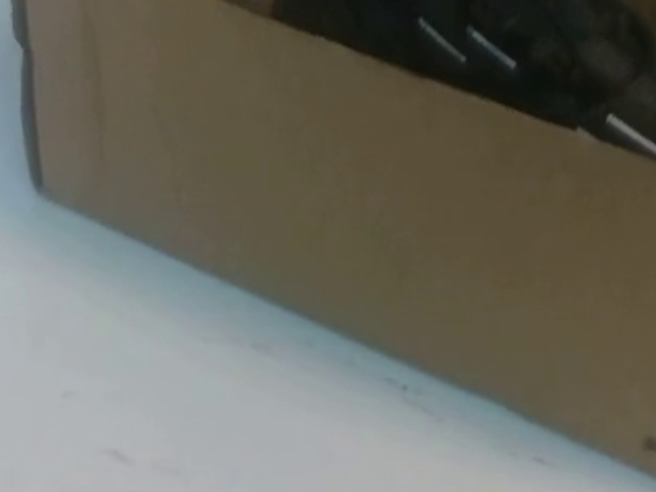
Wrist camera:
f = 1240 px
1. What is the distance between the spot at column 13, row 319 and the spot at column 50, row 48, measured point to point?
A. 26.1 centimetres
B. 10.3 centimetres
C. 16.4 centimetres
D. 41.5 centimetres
B
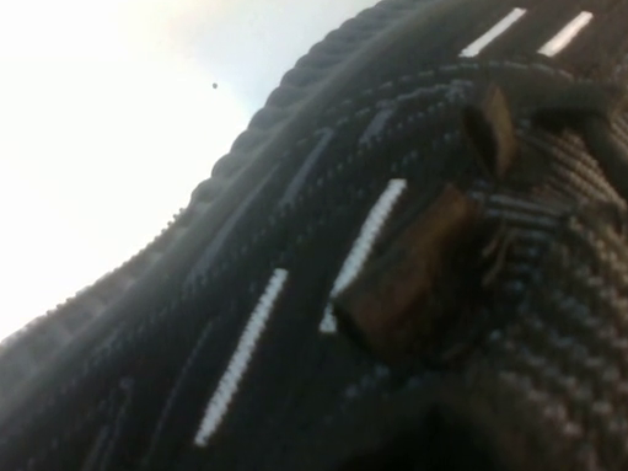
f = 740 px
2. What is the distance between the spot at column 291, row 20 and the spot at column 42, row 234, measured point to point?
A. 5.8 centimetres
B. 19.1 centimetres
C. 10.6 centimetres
B
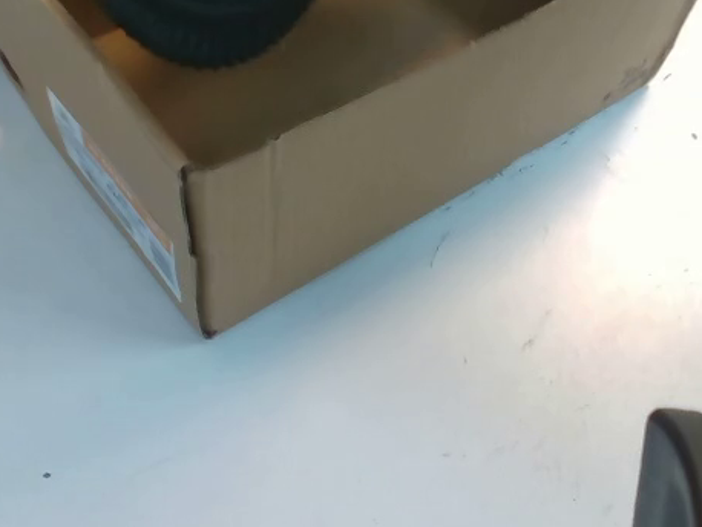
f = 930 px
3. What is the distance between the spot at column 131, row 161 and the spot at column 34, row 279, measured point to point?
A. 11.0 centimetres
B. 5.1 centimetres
A
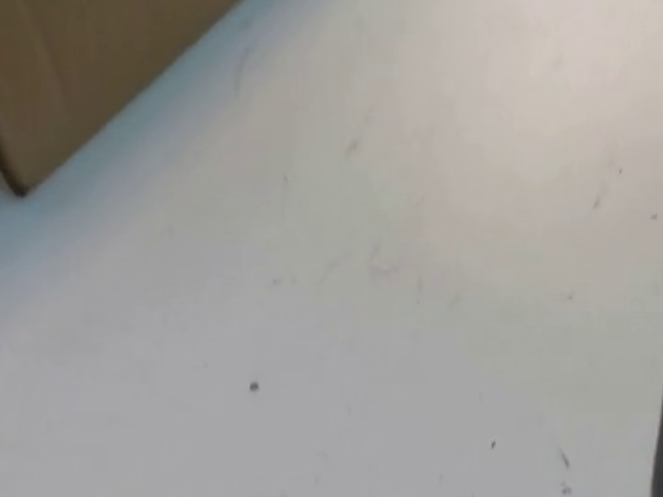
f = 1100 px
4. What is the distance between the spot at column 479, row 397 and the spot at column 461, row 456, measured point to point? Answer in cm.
2.5 centimetres
